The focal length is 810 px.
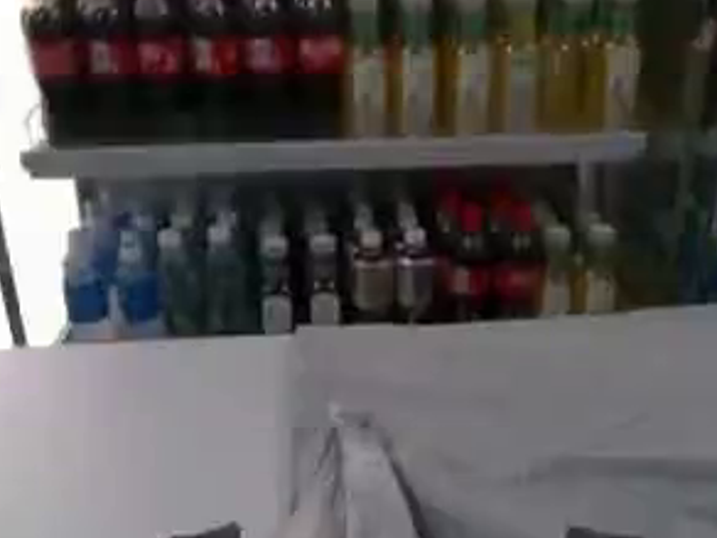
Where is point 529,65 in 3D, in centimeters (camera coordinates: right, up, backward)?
(23.8, 28.2, -116.3)

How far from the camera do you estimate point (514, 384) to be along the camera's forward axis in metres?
0.398

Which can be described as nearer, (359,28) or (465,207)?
(359,28)

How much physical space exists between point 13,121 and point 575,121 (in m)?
1.172

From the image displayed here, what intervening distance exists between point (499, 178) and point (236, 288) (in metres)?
0.489

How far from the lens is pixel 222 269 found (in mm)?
1216

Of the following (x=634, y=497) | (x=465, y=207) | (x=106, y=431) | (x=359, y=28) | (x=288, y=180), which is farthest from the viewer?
(x=288, y=180)

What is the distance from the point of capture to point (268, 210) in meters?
1.352

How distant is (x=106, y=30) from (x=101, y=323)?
1.387 feet

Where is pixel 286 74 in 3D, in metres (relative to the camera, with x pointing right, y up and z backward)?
(-0.100, 0.264, -1.143)

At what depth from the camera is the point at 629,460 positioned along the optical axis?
0.331m

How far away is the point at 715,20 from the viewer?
104.9cm

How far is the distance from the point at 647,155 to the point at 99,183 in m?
0.911

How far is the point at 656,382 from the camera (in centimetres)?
39.9

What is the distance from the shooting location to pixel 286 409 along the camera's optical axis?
1.253 ft

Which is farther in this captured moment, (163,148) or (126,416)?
(163,148)

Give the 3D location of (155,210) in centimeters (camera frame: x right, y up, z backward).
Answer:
(-33.3, 9.4, -134.8)

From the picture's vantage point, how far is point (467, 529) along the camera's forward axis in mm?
299

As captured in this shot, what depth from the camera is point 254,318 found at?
4.120 feet

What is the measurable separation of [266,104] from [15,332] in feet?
1.556

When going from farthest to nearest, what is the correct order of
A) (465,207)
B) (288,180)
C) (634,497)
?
1. (288,180)
2. (465,207)
3. (634,497)

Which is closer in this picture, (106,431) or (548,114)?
(106,431)

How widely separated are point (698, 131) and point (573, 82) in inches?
7.44
